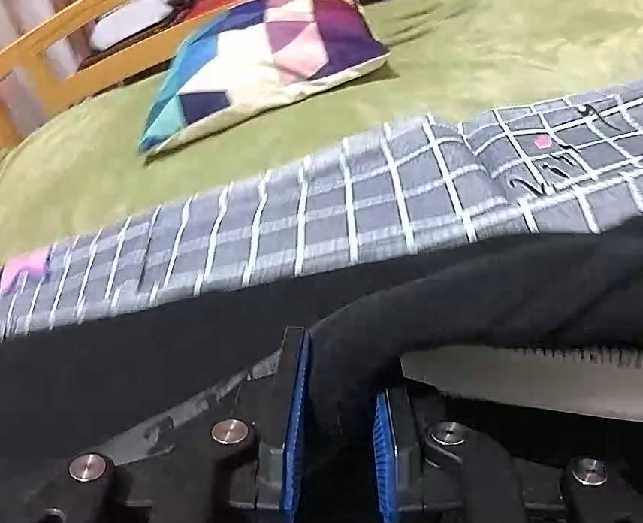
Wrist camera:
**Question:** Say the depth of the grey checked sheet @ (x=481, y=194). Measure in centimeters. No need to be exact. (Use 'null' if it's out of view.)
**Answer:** It's 34cm away.

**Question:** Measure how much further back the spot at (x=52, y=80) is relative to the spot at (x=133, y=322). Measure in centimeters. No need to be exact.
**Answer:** Depth difference is 54cm.

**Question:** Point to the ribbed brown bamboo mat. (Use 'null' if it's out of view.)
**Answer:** null

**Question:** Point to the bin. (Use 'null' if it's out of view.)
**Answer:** null

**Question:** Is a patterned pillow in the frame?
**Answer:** Yes

